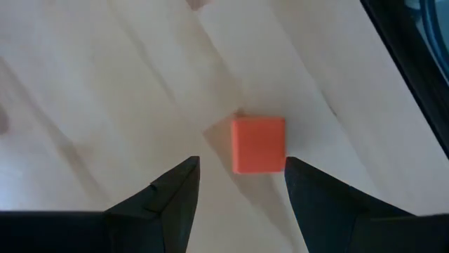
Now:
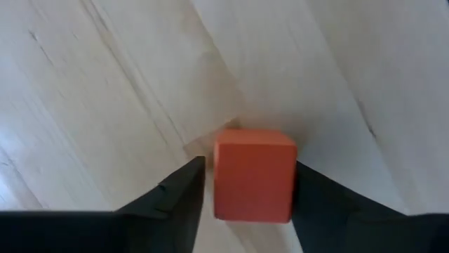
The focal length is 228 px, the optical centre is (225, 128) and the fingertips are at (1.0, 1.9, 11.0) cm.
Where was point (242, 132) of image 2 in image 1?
[247, 118]
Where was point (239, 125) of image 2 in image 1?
[244, 113]
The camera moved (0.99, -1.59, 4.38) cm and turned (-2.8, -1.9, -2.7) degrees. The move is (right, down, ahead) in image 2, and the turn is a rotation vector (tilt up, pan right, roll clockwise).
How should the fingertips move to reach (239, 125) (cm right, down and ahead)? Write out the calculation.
In image 1: (244, 113)
Lens distortion: small
Without the rotation = (244, 113) rotated by (2.8, 1.9, 2.7) degrees = (253, 103)
Shift in y = 103 − 125 = -22 px
Pixels from centre = 103 − 128 = -25 px
Depth = (focal length × move down − pixels from centre × move ahead) ÷ shift = (228 × (-1.59) − (-25) × 4.38) ÷ (-22) = (-362.52 − (-109.5)) ÷ (-22) = -253.02 ÷ (-22) = 11.5 cm
Right of the camera = (x − centre x) × depth ÷ focal length = (239 − 225) × 11.5 ÷ 228 = 0.7 cm
Down from the camera = (y − centre y) × depth ÷ focal length = (125 − 128) × 11.5 ÷ 228 = -0.2 cm
From the fingertips = (right, down, depth) − fingertips = (0.7, -0.2, 11.5) − (1.0, 1.9, 11.0) = (-0.3, -2.1, 0.5) cm
Would the fingertips close on that exact spot? maybe
